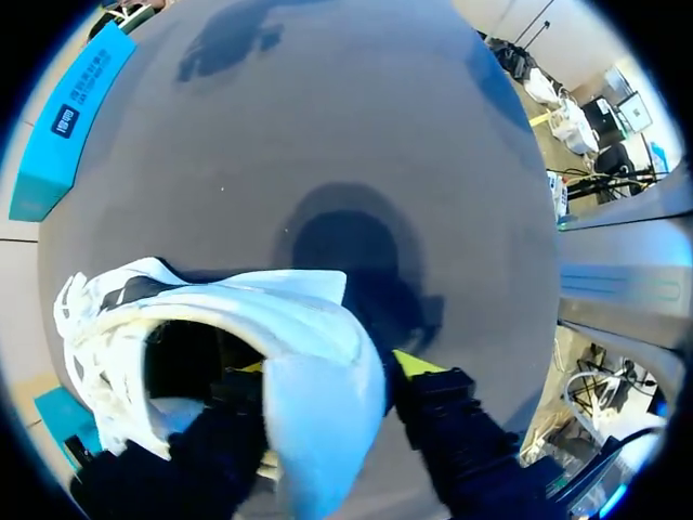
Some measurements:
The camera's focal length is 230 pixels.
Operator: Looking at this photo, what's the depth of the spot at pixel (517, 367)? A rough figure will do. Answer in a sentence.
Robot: Measured from the camera, the spot at pixel (517, 367) is 0.15 meters away.
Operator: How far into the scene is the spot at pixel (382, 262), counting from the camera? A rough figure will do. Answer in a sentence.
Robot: The estimated depth of the spot at pixel (382, 262) from the camera is 0.15 meters.
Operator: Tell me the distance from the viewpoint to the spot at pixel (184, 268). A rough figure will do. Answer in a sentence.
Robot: The spot at pixel (184, 268) sits 0.15 meters from the camera.
